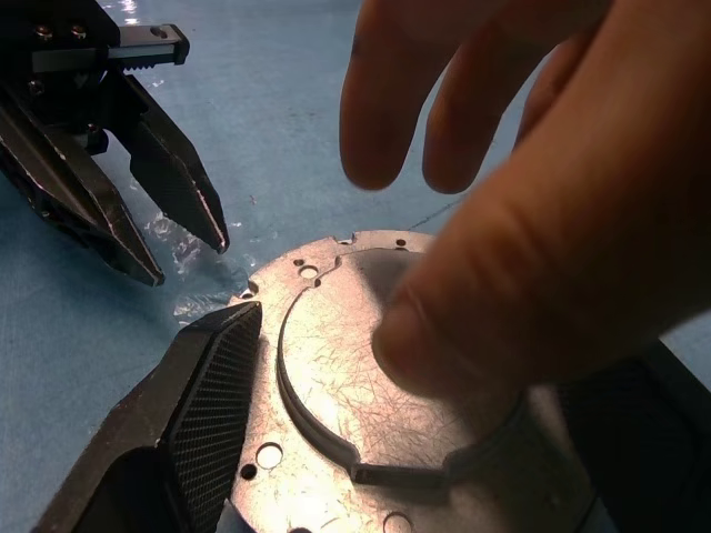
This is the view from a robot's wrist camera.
Looking through the camera, the lid at pixel x=334, y=378 is about 91 millimeters away.
Relative to the camera, the point at x=288, y=492 sits at a depth of 79 millimeters.
The segment joining the point at x=288, y=492 and the lid at pixel x=334, y=378 has a length of 23 millimeters.
Along the optical axis, the point at x=206, y=270 is offset behind the point at x=639, y=389 by 99 millimeters.
The distance between the lens and the point at x=494, y=118 is 111 millimeters.
